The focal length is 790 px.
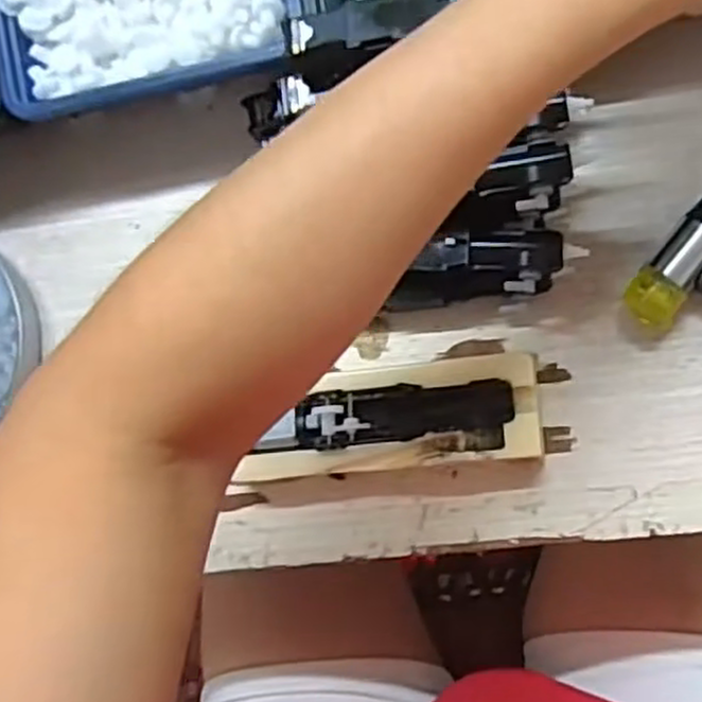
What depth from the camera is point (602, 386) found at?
346 millimetres

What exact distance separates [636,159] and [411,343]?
5.37 inches

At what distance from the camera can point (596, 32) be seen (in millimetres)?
216

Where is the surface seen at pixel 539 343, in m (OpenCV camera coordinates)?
(0.088, -0.004, 0.356)

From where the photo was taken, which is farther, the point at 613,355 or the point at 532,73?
the point at 613,355

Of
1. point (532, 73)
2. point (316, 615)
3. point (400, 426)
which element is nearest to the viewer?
point (532, 73)

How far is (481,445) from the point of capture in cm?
34.1

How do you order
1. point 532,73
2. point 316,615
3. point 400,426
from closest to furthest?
point 532,73
point 400,426
point 316,615

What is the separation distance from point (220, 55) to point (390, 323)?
143 mm

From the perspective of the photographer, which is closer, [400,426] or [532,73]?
[532,73]

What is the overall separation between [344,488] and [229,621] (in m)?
0.204

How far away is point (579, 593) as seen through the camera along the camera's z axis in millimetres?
491

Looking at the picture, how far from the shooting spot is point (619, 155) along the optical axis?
0.355 m

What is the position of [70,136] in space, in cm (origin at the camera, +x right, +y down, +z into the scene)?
(-14.3, -11.3, 43.9)

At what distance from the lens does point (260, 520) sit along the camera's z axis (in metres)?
0.384

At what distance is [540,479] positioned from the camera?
348mm

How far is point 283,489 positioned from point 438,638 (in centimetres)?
24.8

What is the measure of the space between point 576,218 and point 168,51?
0.651 feet

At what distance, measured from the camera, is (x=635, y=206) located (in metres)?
0.348

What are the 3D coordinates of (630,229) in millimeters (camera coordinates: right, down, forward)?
(130, -56, 348)

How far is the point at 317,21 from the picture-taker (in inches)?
12.80

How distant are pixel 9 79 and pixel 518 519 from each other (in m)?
0.305
